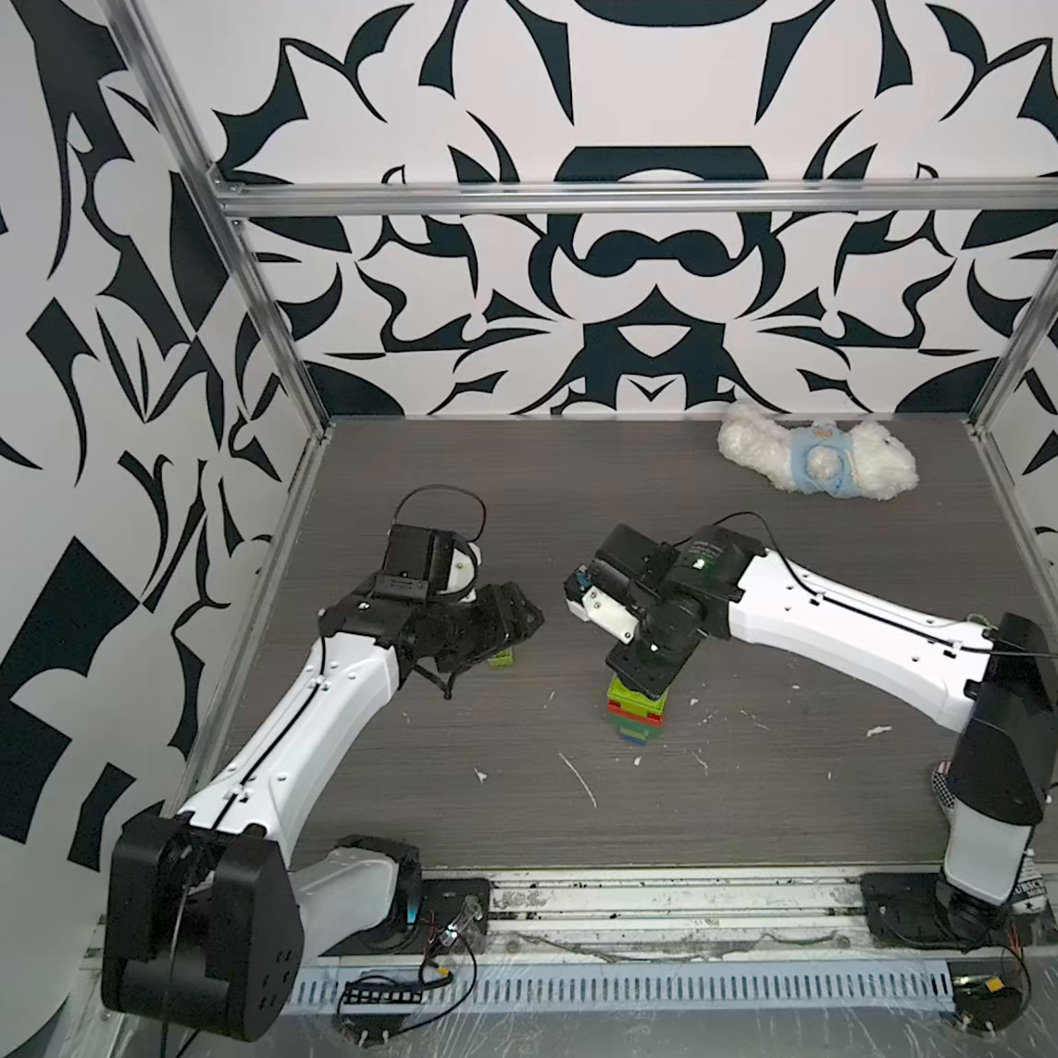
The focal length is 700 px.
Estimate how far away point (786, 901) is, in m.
0.766
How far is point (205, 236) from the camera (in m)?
0.956
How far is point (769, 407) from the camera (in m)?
1.266
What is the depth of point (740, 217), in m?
1.000
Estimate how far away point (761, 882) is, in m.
0.788
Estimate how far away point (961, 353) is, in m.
1.176
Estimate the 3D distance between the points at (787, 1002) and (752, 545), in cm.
50.1
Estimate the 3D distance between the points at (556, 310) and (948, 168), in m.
0.586
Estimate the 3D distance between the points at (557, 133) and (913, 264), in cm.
55.3
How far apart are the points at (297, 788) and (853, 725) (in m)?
0.675
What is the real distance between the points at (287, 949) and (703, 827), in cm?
50.3
